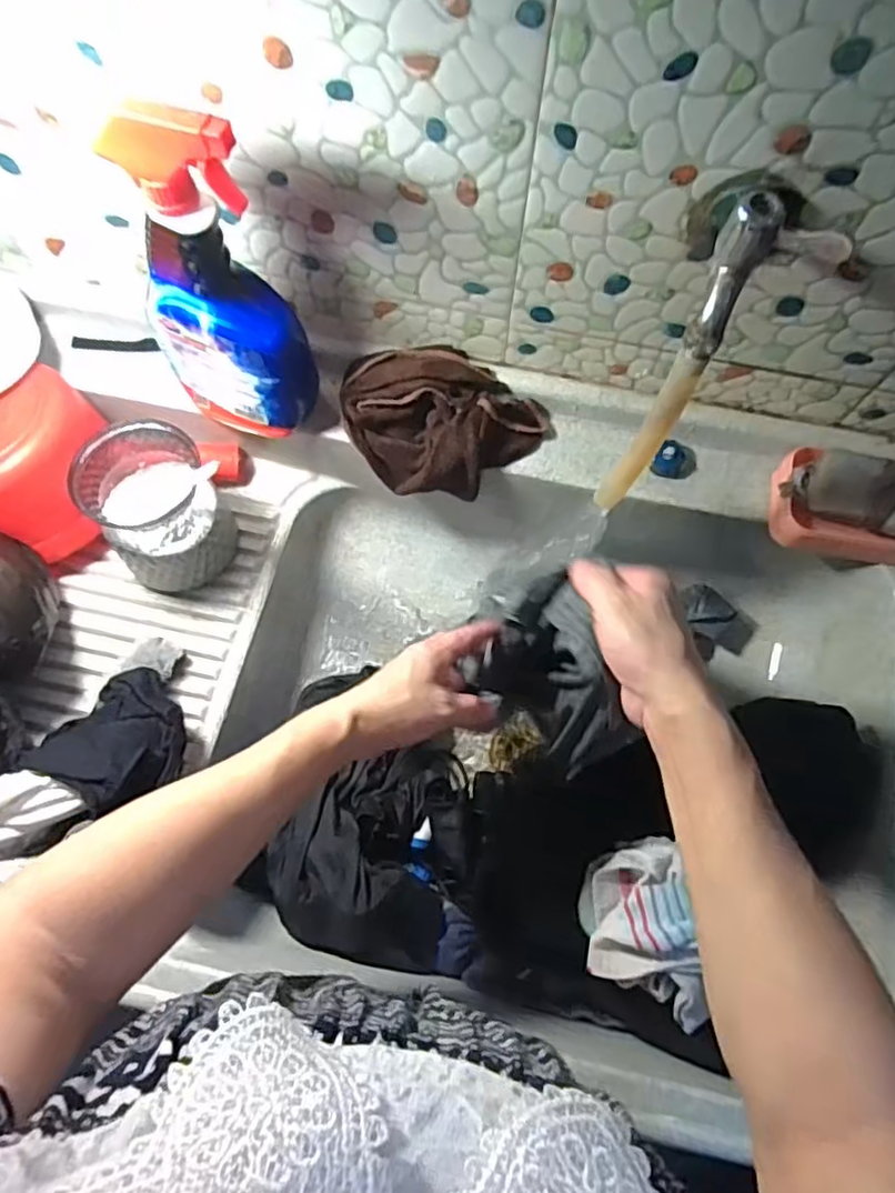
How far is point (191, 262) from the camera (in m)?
0.464
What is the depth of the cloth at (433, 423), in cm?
61.9
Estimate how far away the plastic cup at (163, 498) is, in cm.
60.5
